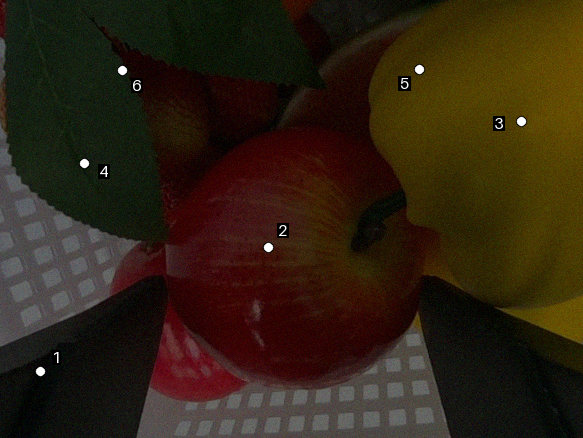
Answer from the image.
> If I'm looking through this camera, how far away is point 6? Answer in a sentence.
The photo places point 6 at a depth of 11.1 cm.
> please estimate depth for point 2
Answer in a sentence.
The scene depth at point 2 is 11.5 cm.
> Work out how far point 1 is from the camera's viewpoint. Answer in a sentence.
The photo places point 1 at a depth of 7.7 cm.
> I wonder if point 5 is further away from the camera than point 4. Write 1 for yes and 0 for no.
0
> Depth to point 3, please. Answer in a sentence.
The camera is separated from point 3 by 8.3 cm.
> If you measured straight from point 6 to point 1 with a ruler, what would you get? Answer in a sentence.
The real-world distance between point 6 and point 1 is approximately 7.2 cm.
